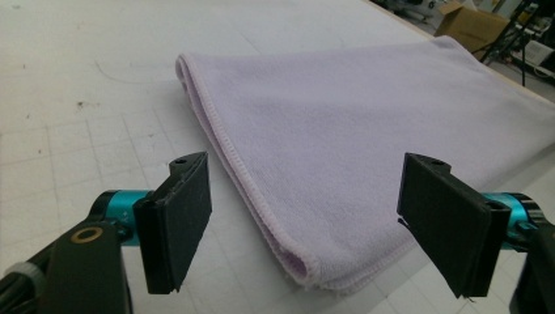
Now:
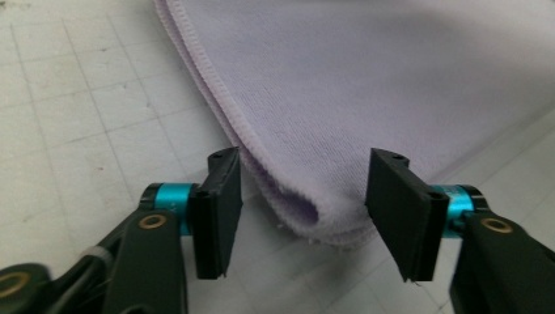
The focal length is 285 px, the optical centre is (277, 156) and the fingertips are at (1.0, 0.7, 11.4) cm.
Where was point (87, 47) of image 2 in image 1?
[138, 134]
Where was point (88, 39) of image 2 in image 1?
[139, 128]
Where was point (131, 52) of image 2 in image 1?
[171, 137]
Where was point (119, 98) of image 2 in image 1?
[162, 173]
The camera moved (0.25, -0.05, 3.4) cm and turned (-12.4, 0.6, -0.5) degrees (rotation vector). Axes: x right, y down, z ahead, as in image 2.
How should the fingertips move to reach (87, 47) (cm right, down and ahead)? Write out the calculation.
Match in image 1: (138, 134)
Lens distortion: small
Without the rotation = (138, 134) rotated by (12.4, -0.6, 0.5) degrees = (129, 68)
Shift in x = 129 - 87 = 42 px
Pixels from centre = 129 - 277 = -148 px
Depth = (focal length · move right - pixels from centre · move ahead) / shift = (285 · 0.25 - (-148) · 3.4) / 42 = (71.25 - (-503.2)) / 42 = 574.45 / 42 = 13.7 cm
Right of the camera ≈ -9.3 cm
Down from the camera ≈ -5.3 cm
From the fingertips = (right, down, depth) - fingertips = (-9.3, -5.3, 13.7) - (1.0, 0.7, 11.4) = (-10.3, -6.0, 2.3) cm
Between the fingers? no
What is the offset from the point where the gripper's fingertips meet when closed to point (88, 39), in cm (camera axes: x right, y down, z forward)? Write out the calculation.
Match in image 1: (139, 128)
Lens distortion: small
Without the rotation = (139, 128) rotated by (12.4, -0.6, 0.5) degrees = (129, 62)
Shift in x = 129 - 88 = 41 px
Pixels from centre = 129 - 277 = -148 px
Depth = (focal length · move right - pixels from centre · move ahead) / shift = (285 · 0.25 - (-148) · 3.4) / 41 = (71.25 - (-503.2)) / 41 = 574.45 / 41 = 14.0 cm
Right of the camera = (x - centre x) · depth / focal length = (88 - 277) · 14.0 / 285 = -9.3 cm
Down from the camera = (y - centre y) · depth / focal length = (39 - 156) · 14.0 / 285 = -5.7 cm
From the fingertips = (right, down, depth) - fingertips = (-9.3, -5.7, 14.0) - (1.0, 0.7, 11.4) = (-10.3, -6.4, 2.6) cm
Between the fingers? no
